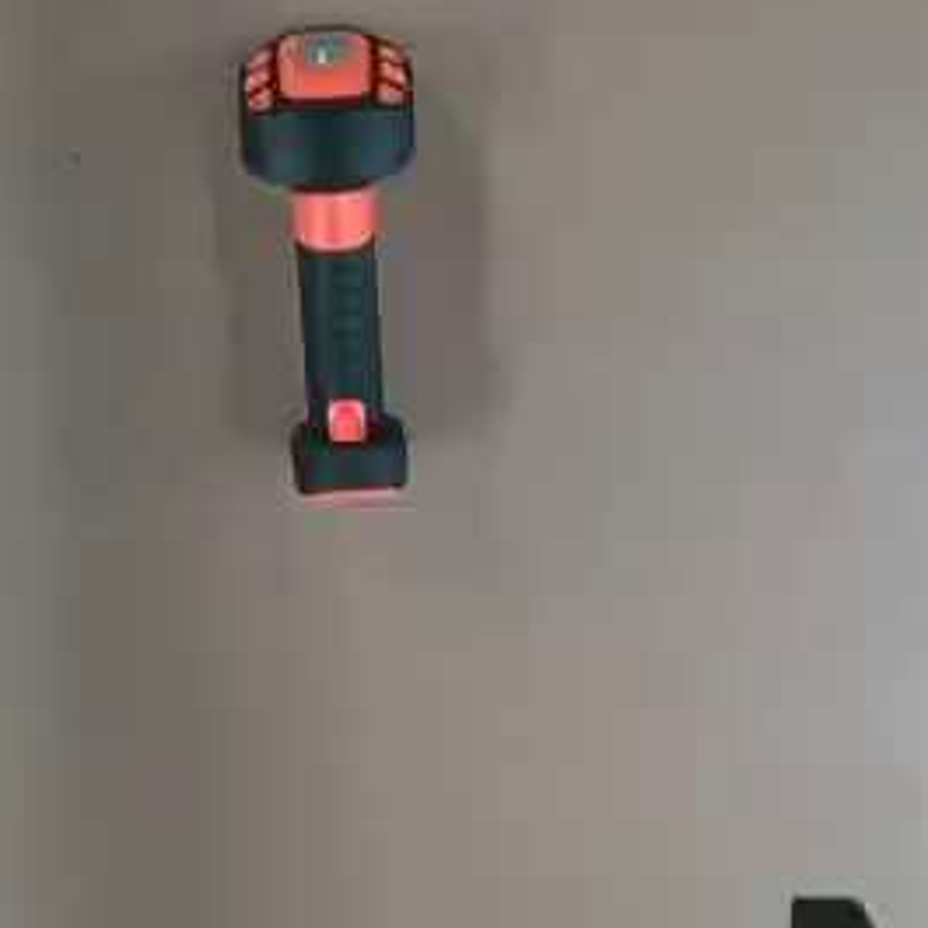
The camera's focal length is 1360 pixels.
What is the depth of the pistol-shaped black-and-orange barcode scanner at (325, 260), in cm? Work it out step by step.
True span ≈ 18.8 cm
Endpoints: (325, 29), (325, 495)
Span in the image = 495 - 29 = 466 px
Distance = focal length · true span / span in the image = 1360 · 18.8 / 466 = 54.9 cm
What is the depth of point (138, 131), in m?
0.58
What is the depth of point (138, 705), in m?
0.62
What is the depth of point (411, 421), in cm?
61.4
